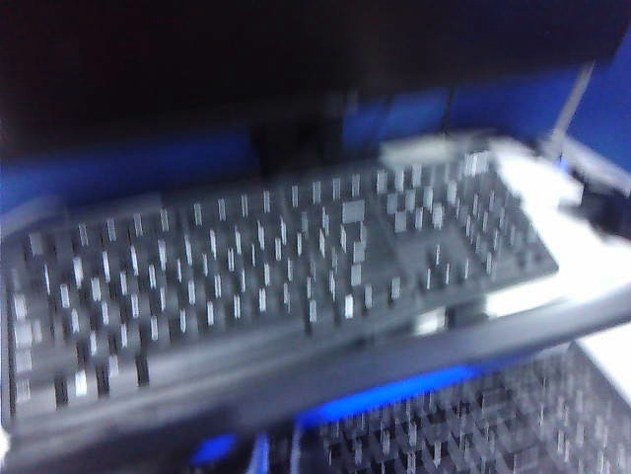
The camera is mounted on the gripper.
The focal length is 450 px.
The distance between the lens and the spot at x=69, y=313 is 31.2 centimetres.
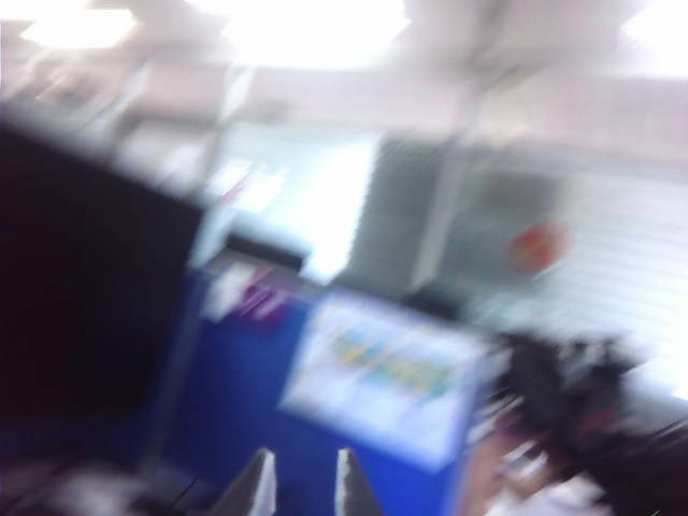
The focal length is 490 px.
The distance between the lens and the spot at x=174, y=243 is 72.9 centimetres.
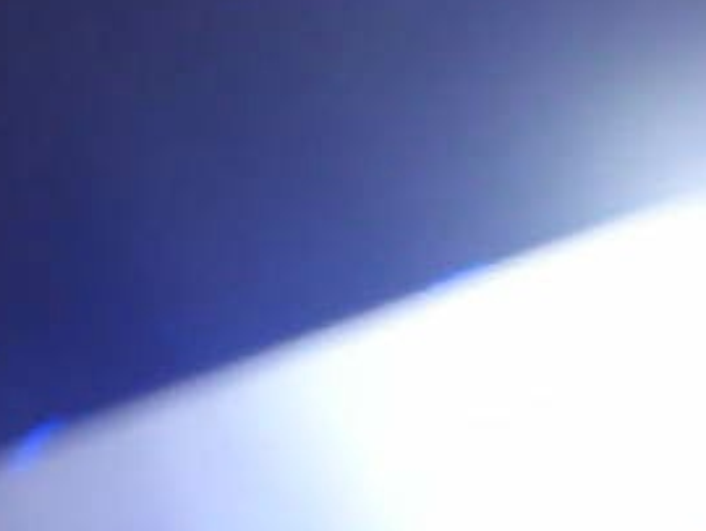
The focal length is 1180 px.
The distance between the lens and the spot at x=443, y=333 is 22.1 centimetres.
